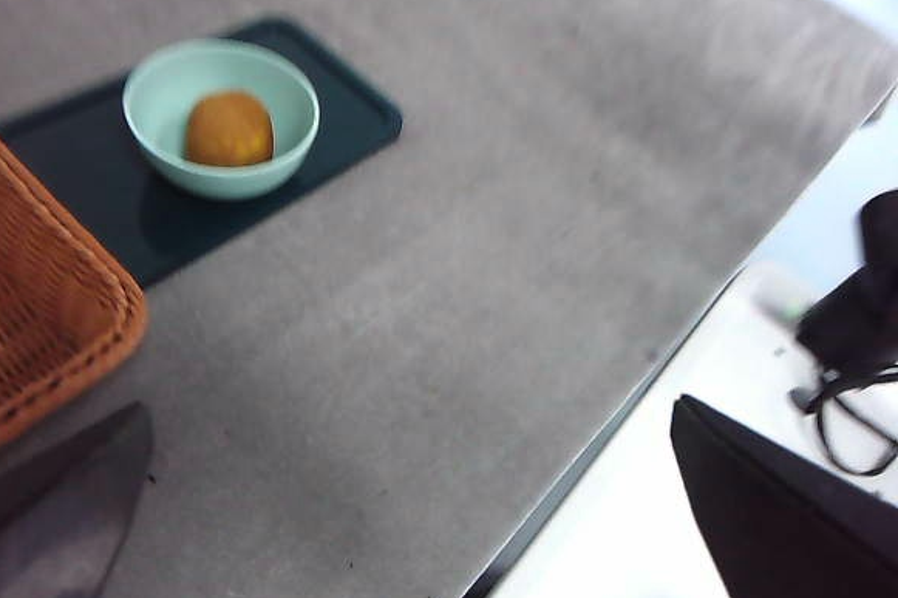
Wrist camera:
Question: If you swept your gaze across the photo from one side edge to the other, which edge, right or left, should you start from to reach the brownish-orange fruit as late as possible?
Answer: right

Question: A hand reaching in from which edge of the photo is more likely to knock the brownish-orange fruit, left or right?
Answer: left

